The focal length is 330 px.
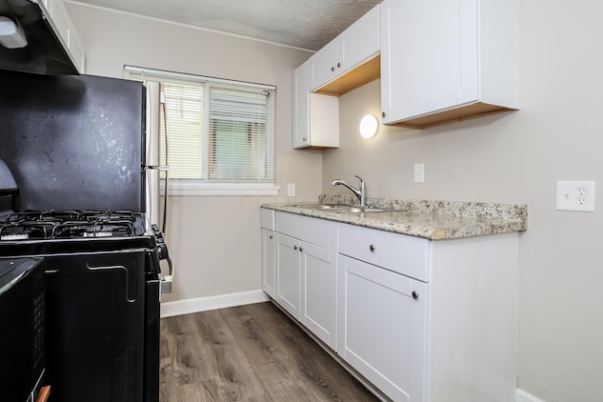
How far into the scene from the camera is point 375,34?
193 cm

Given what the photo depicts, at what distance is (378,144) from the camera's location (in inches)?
95.7

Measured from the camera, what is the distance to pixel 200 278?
107 inches

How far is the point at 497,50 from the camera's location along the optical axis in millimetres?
1438

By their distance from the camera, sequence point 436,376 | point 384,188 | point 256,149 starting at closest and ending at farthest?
point 436,376, point 384,188, point 256,149

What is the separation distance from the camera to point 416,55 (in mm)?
1644

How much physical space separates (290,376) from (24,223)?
1425mm

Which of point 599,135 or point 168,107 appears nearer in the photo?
point 599,135

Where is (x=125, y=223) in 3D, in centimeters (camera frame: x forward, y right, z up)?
(116, -62, -8)

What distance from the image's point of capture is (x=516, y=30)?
1505 mm

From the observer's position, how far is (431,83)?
1577 millimetres

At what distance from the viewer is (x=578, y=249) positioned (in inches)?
52.2

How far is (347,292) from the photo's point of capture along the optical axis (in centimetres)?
170

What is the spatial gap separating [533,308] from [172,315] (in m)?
2.39

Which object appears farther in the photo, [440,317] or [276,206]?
[276,206]

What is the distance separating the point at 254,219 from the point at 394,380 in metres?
1.82

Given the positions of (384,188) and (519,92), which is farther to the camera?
(384,188)

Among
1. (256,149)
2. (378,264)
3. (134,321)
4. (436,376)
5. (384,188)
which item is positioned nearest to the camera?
(134,321)

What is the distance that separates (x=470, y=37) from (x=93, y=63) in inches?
95.3

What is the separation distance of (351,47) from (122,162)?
1566 millimetres

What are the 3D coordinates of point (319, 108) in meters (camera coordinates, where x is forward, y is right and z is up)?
(2.80, 0.15, 0.79)

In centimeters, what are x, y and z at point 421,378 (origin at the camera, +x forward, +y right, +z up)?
(125, 46, -68)

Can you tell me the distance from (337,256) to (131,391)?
43.7 inches
